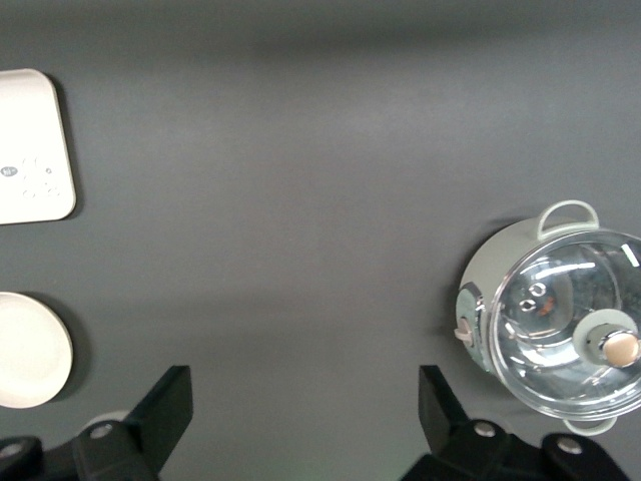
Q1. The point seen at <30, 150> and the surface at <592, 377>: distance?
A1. 33.9 in

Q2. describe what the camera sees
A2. A gray surface with a cream pot with a clear lid on the right, a white rounded-corner panel and a white round disc on the left, and black gripper parts along the bottom edge.

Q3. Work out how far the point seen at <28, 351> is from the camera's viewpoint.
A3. 25.4 in

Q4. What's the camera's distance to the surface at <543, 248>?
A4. 17.9 in

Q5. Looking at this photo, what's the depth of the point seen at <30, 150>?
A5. 23.3 in

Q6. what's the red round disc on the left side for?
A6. not red, the round disc is white

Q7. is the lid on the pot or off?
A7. The lid is on the pot.

